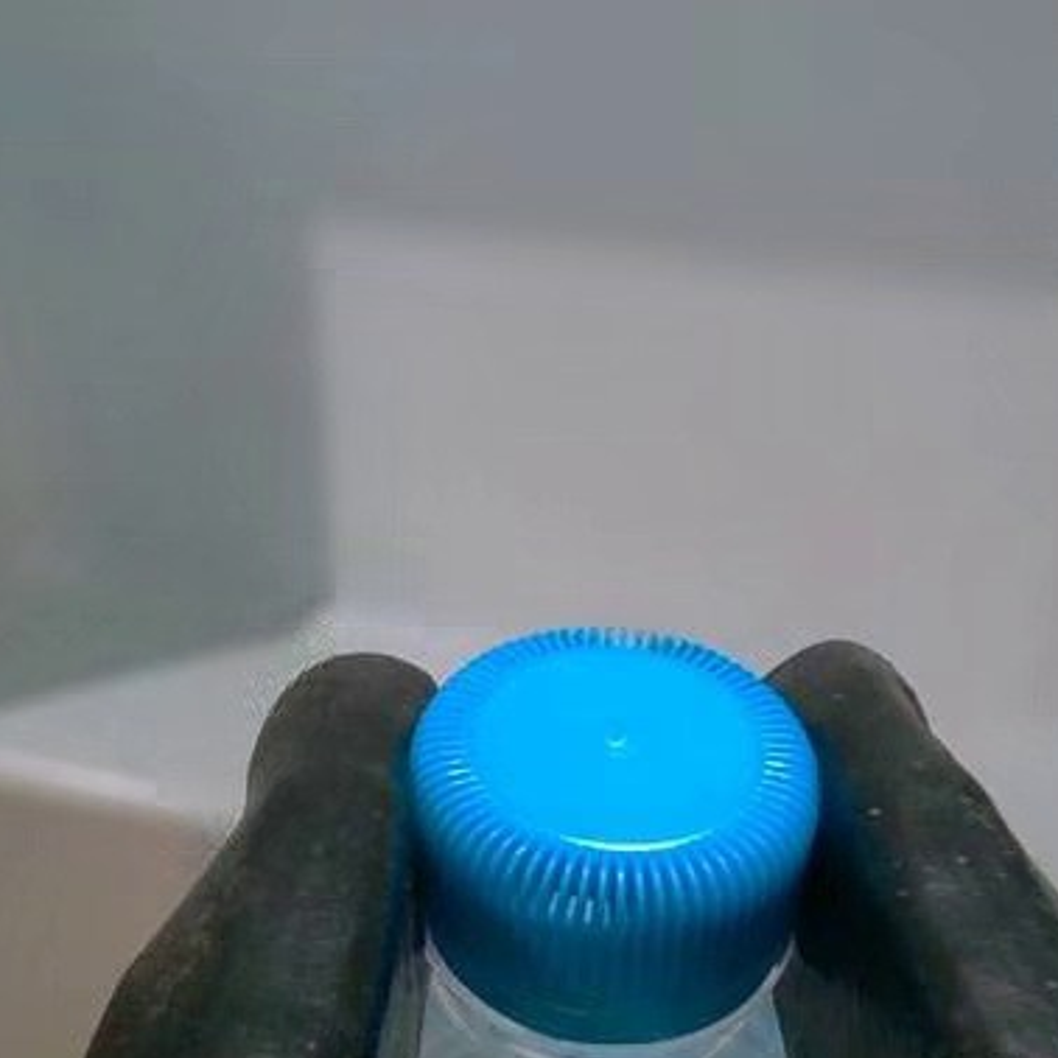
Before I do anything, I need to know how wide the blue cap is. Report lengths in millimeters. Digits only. 26
